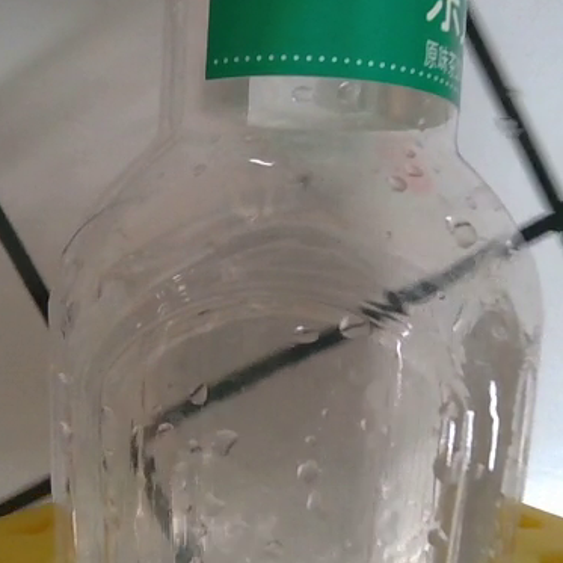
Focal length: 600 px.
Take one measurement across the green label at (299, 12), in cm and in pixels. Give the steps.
Physical size: about 4.1 cm
Endpoints: (210, 7), (464, 22)
Apparent size = sqrt((464 - 210)^2 + (22 - 7)^2) = 254 px
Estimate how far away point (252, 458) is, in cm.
8.1
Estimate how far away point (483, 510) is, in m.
0.084
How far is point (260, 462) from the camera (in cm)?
8.2
